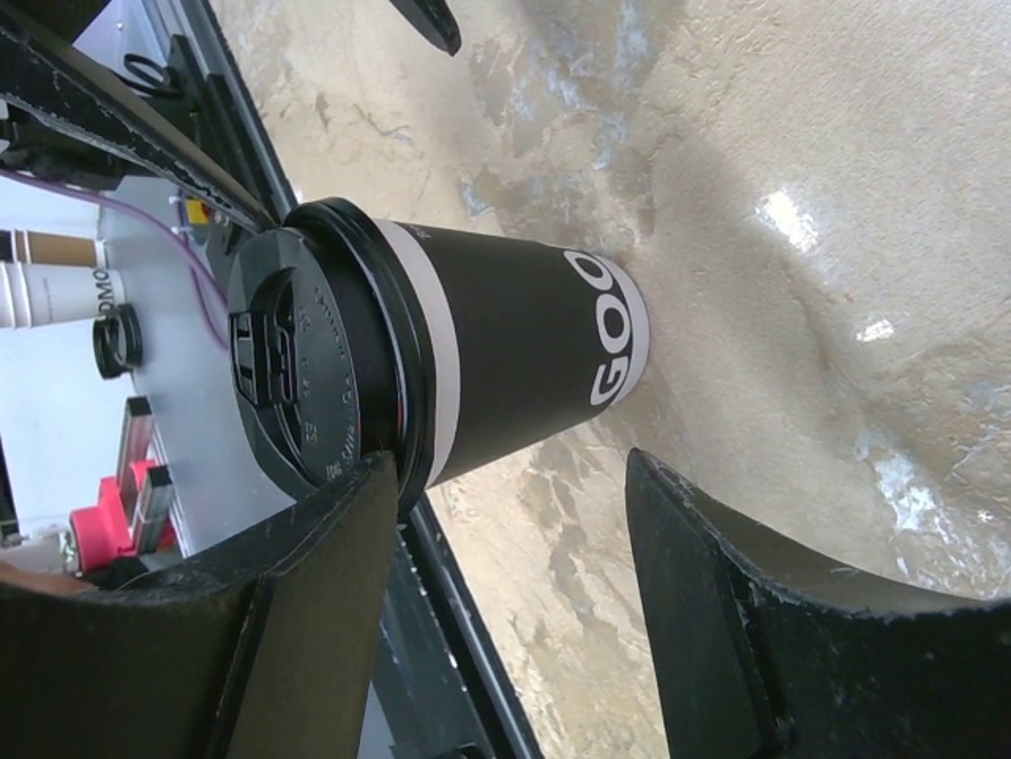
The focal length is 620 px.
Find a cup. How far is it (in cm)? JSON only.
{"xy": [444, 348], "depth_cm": 15.0}
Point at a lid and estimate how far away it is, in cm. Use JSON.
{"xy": [293, 372], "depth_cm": 16.9}
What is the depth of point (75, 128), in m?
0.14
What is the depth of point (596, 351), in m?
0.20
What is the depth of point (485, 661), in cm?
34.0
